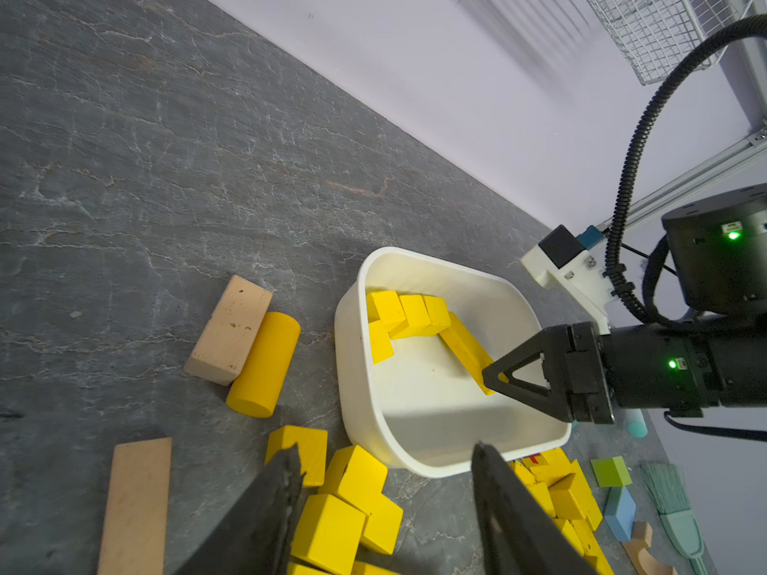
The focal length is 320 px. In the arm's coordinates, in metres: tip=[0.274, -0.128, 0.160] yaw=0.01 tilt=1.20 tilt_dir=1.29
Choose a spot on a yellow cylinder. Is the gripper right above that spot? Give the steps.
Yellow cylinder: at (255, 390)
Where the gripper would land: (232, 502)
Offset right in the picture ≈ -0.007 m, after correcting for the viewing angle (in raw pixels, the point is right of the landing spot)
Offset up in the picture ≈ 0.053 m
Picture right, in the arm's axes = (cos(yaw), sin(yaw)) = (cos(0.01), sin(0.01)) = (1.000, 0.010)
Picture up, in the arm's axes = (-sin(yaw), cos(yaw)) = (-0.010, 1.000)
Move = offset right × picture right + offset up × picture up = -0.007 × (1.000, 0.010) + 0.053 × (-0.010, 1.000) = (-0.008, 0.053) m
Target = tip + move = (0.274, -0.128) + (-0.008, 0.053) = (0.266, -0.075) m
Length of the move = √((-0.008)² + 0.053²) = 0.054 m
Lined up (within 0.02 m)? 0.054 ≥ 0.02, so no
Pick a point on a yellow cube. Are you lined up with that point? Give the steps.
Yellow cube: at (309, 438)
Where the gripper would land: (232, 502)
Offset right in the picture ≈ 0.030 m
Offset up in the picture ≈ 0.032 m
Picture right, in the arm's axes = (cos(yaw), sin(yaw)) = (cos(0.01), sin(0.01)) = (1.000, 0.010)
Picture up, in the arm's axes = (-sin(yaw), cos(yaw)) = (-0.010, 1.000)
Move = offset right × picture right + offset up × picture up = 0.030 × (1.000, 0.010) + 0.032 × (-0.010, 1.000) = (0.030, 0.032) m
Target = tip + move = (0.274, -0.128) + (0.030, 0.032) = (0.304, -0.096) m
Length of the move = √(0.030² + 0.032²) = 0.044 m
Lined up (within 0.02 m)? 0.044 ≥ 0.02, so no
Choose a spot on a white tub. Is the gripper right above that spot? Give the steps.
White tub: at (418, 412)
Where the gripper would land: (232, 502)
Offset right in the picture ≈ 0.147 m
Offset up in the picture ≈ 0.072 m
Picture right, in the arm's axes = (cos(yaw), sin(yaw)) = (cos(0.01), sin(0.01)) = (1.000, 0.010)
Picture up, in the arm's axes = (-sin(yaw), cos(yaw)) = (-0.010, 1.000)
Move = offset right × picture right + offset up × picture up = 0.147 × (1.000, 0.010) + 0.072 × (-0.010, 1.000) = (0.146, 0.073) m
Target = tip + move = (0.274, -0.128) + (0.146, 0.073) = (0.420, -0.055) m
Length of the move = √(0.146² + 0.073²) = 0.163 m
Lined up (within 0.02 m)? 0.163 ≥ 0.02, so no
